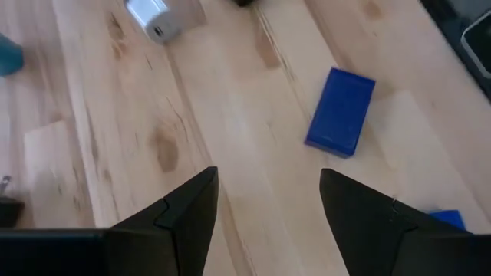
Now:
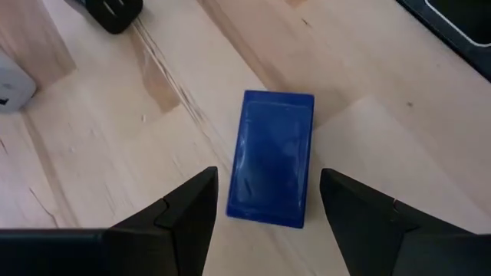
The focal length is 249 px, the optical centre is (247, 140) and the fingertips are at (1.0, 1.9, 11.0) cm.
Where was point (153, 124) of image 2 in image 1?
[258, 75]
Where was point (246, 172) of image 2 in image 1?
[321, 121]
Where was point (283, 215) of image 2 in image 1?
[344, 146]
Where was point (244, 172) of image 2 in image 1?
[320, 120]
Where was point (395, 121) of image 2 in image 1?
[422, 111]
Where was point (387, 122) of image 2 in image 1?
[416, 111]
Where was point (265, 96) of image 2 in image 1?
[344, 72]
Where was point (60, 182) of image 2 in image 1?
[188, 96]
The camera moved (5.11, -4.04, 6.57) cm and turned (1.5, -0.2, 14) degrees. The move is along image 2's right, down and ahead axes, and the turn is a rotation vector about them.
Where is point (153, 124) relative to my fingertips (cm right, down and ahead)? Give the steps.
Same point in image 1: (258, 75)
Lens distortion: small
Corrected for the turn = (258, 75) rotated by (-1.5, 0.2, -14) degrees = (244, 81)
Disparity in x = 244 - 153 = 91 px
Pixels from centre = 244 - 247 = -3 px
Depth = (focal length * move right - pixels from centre * move ahead) / disparity = (249 * 5.11 - (-3) * 6.57) / 91 = (1272.39 - (-19.71)) / 91 = 1292.1 / 91 = 14.2 cm
Right of the camera = (x - centre x) * depth / focal length = (153 - 247) * 14.2 / 249 = -5.4 cm
Down from the camera = (y - centre y) * depth / focal length = (124 - 140) * 14.2 / 249 = -0.9 cm
From the fingertips = (right, down, depth) - fingertips = (-5.4, -0.9, 14.2) - (1.0, 1.9, 11.0) = (-6.4, -2.8, 3.2) cm
If I closed now, would that point be between the fingertips? no
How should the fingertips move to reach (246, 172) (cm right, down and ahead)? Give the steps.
Same point in image 1: (321, 121)
Lens distortion: small
Corrected for the turn = (321, 121) rotated by (-1.5, 0.2, -14) degrees = (316, 110)
Disparity in x = 316 - 246 = 70 px
Pixels from centre = 316 - 247 = 69 px
Depth = (focal length * move right - pixels from centre * move ahead) / disparity = (249 * 5.11 - 69 * 6.57) / 70 = (1272.39 - 453.33) / 70 = 819.06 / 70 = 11.7 cm
Right of the camera = (x - centre x) * depth / focal length = (246 - 247) * 11.7 / 249 = 0.0 cm
Down from the camera = (y - centre y) * depth / focal length = (172 - 140) * 11.7 / 249 = 1.5 cm
From the fingertips = (right, down, depth) - fingertips = (0.0, 1.5, 11.7) - (1.0, 1.9, 11.0) = (-1.0, -0.4, 0.7) cm
If I closed now, would that point be between the fingertips? maybe
